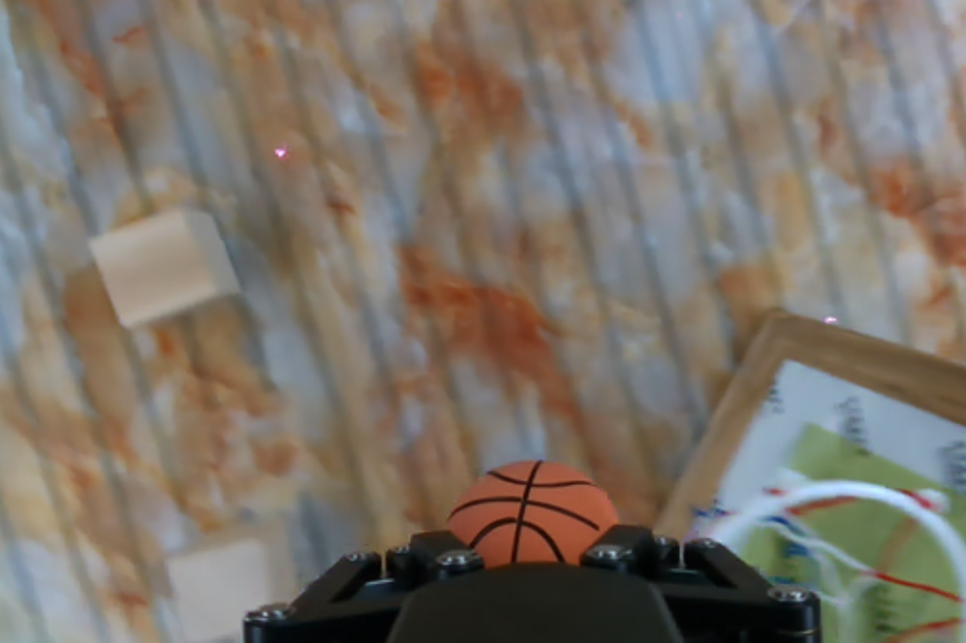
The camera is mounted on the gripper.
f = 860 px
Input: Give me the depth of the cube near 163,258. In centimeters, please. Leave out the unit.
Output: 53.6
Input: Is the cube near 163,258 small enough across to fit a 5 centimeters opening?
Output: no
